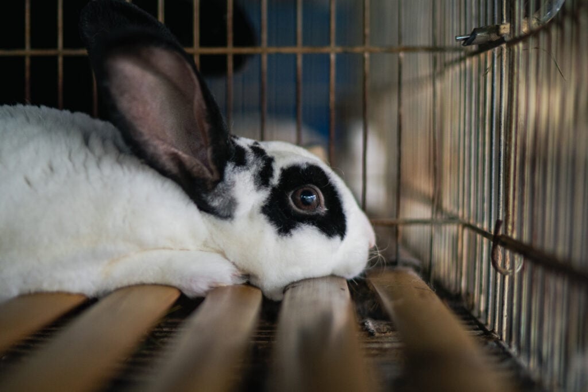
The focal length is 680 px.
I need the length of the metal latch at (484, 34). 4 centimetres.
what depth is the metal clip at (498, 255) at 52 centimetres.
Looking at this photo, what's the depth of the metal latch at (484, 34)? 54 centimetres.
Please determine how far apart the metal clip at (498, 255) and the metal latch at (484, 34) are. 17 centimetres.
how big is the metal clip at (498, 255) lengthwise 4 centimetres.
